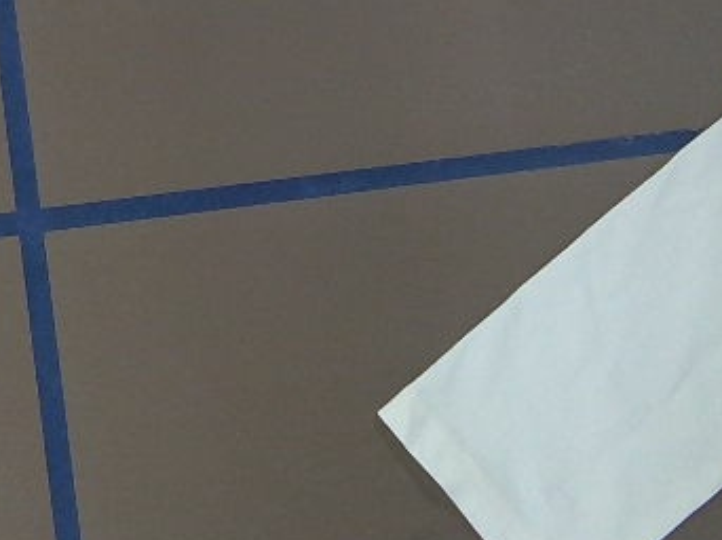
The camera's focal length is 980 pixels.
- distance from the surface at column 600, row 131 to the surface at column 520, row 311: 9.0cm
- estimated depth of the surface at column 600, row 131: 45.2cm
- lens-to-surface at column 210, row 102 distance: 41.7cm
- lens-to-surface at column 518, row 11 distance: 44.7cm
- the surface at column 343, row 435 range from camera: 41.9cm
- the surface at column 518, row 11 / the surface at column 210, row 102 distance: 14.5cm
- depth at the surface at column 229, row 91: 41.8cm
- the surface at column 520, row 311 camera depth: 43.7cm
